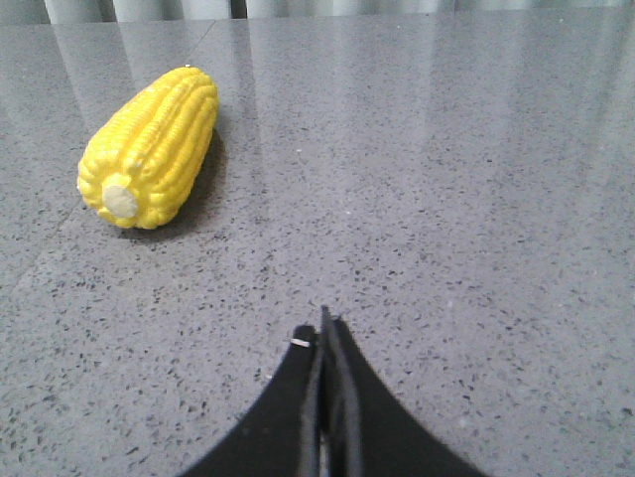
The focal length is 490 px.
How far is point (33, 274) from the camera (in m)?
0.223
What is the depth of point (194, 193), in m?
0.278
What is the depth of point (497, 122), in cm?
34.5
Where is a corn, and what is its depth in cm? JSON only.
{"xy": [140, 164], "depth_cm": 21.9}
